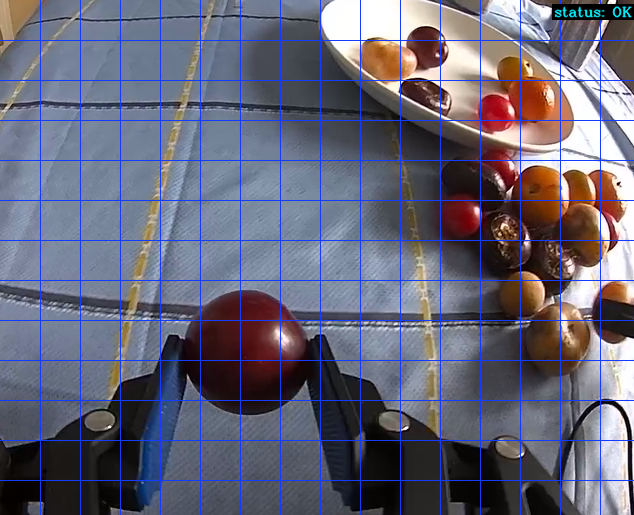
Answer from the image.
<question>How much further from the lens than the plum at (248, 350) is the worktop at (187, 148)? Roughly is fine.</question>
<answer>approx. 141 millimetres</answer>
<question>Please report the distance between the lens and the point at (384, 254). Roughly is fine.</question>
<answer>approx. 228 millimetres</answer>
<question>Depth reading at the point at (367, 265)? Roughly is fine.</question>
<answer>approx. 223 millimetres</answer>
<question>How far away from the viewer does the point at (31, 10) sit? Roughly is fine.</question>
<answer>approx. 856 millimetres</answer>
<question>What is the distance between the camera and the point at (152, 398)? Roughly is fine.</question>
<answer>approx. 83 millimetres</answer>
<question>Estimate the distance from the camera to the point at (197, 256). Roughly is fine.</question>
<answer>approx. 209 millimetres</answer>
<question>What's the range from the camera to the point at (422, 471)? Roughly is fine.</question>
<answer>approx. 66 millimetres</answer>
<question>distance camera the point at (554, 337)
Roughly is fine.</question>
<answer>approx. 188 millimetres</answer>
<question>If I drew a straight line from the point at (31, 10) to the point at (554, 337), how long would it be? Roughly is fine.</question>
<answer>approx. 1503 millimetres</answer>
